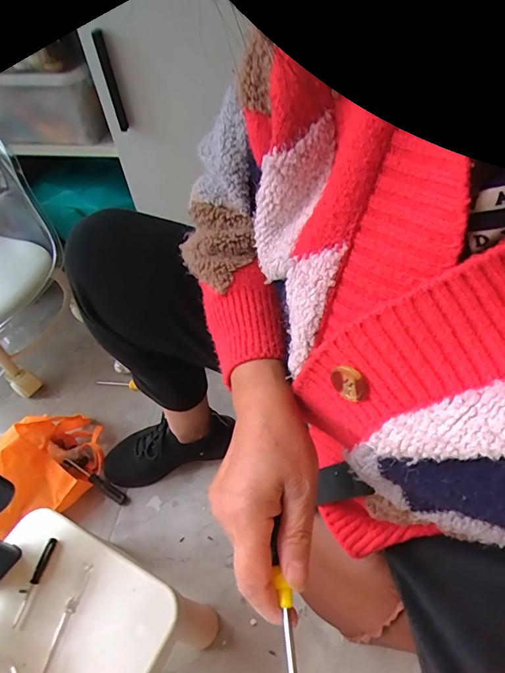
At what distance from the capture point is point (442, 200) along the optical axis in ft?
0.63

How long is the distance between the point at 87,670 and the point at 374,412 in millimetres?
412

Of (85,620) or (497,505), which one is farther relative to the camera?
(85,620)

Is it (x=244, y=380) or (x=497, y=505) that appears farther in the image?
(x=244, y=380)

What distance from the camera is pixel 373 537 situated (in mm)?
381

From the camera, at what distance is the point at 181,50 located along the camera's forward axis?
0.73m

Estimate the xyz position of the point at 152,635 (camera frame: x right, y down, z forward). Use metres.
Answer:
(-0.102, 0.307, 0.423)

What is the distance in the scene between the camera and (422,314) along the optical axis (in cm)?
20.8

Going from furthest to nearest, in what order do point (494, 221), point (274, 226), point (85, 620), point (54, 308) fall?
point (54, 308)
point (85, 620)
point (274, 226)
point (494, 221)

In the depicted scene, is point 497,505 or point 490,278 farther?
point 497,505

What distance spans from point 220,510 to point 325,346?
12.0cm

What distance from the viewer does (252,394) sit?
0.949ft

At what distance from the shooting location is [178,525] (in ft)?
2.33

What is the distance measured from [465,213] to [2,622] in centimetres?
56.8

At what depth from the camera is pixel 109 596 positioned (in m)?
0.45

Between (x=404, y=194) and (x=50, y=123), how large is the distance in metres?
0.77

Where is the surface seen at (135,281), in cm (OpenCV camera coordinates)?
(-13.9, -6.6, 49.2)

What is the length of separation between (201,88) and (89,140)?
0.24 metres

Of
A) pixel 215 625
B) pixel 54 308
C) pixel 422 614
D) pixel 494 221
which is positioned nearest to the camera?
pixel 494 221

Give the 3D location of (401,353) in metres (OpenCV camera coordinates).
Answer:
(0.079, 0.009, 0.218)

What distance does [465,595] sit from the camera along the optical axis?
1.038 feet

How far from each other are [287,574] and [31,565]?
38.1 cm

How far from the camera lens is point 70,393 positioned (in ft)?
2.93
